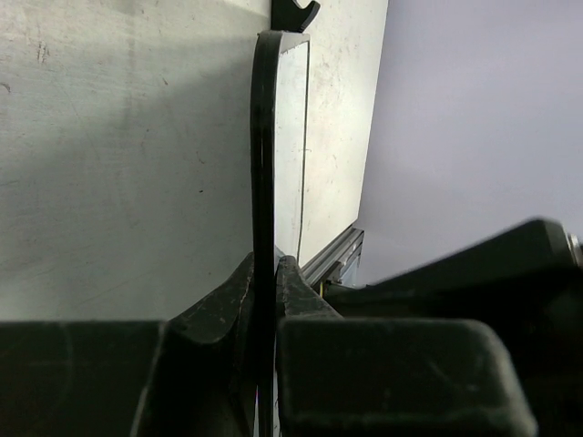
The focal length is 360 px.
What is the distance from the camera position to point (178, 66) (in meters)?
0.199

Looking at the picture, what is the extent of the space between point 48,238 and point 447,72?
731mm

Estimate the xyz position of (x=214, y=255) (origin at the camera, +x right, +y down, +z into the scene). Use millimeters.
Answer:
(-53, 26, 273)

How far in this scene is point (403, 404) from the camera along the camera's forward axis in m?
0.029

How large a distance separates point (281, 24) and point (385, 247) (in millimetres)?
628

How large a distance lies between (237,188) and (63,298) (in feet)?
0.499

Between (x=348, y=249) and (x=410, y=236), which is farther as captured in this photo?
(x=410, y=236)

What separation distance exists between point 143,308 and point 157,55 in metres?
0.142

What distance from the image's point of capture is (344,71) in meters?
0.484

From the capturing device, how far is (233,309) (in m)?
0.087

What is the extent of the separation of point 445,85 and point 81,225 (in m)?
0.712

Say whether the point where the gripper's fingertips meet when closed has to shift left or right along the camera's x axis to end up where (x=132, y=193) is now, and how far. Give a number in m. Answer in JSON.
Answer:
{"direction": "left", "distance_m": 0.075}

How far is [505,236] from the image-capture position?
0.473ft

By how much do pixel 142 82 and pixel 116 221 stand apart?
0.071 m

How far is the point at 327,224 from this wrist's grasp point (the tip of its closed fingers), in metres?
0.409

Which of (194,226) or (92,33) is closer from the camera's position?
(92,33)

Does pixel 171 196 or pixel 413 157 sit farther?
pixel 413 157

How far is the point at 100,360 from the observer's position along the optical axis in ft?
0.103

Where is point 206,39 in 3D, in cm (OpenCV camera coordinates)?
(-4.8, -11.1, 21.6)

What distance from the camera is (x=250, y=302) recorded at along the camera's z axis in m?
0.094

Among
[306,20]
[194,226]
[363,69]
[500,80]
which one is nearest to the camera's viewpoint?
[194,226]

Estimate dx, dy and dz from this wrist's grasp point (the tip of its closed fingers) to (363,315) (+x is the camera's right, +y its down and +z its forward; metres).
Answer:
(0.045, 0.030, 0.031)

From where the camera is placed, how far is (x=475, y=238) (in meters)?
0.735

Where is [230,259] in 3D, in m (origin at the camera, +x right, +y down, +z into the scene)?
(-0.045, 0.031, 0.297)

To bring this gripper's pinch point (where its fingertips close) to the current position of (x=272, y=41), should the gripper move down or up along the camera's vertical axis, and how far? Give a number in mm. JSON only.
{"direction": "up", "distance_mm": 65}

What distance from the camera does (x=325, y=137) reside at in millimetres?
464

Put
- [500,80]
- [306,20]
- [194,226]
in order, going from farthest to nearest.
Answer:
[500,80], [306,20], [194,226]
